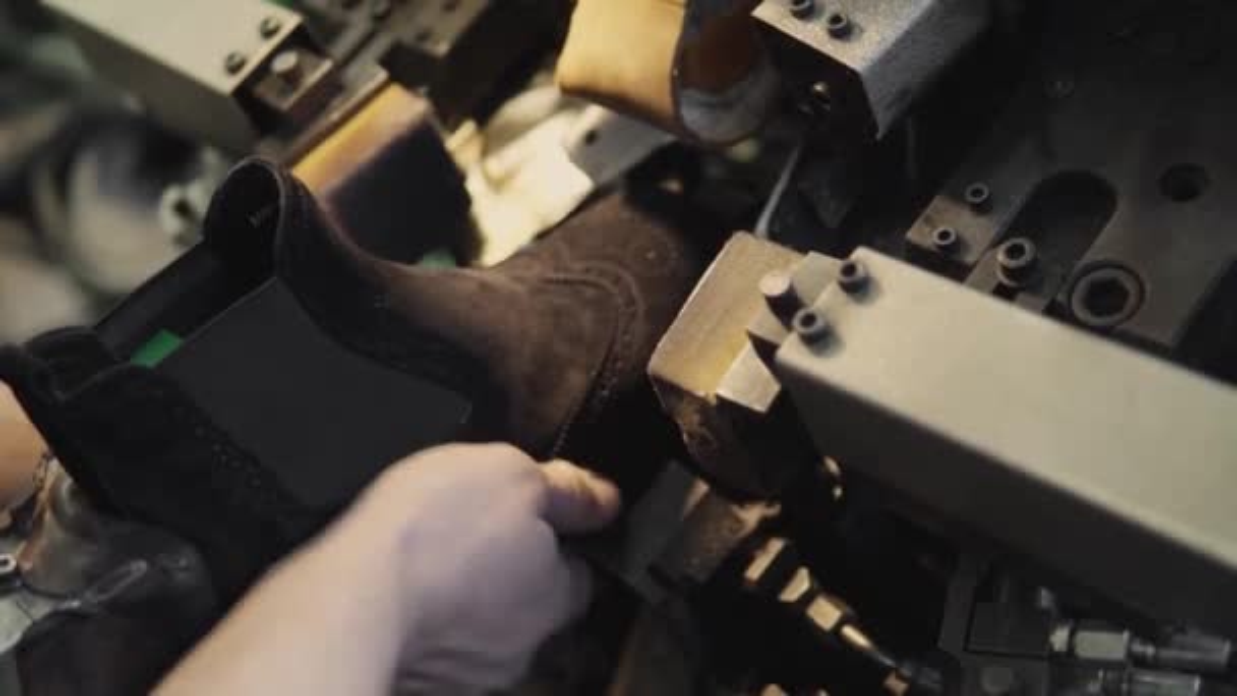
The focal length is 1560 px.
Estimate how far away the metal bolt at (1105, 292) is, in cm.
81.4
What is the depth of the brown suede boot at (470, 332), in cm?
97.5
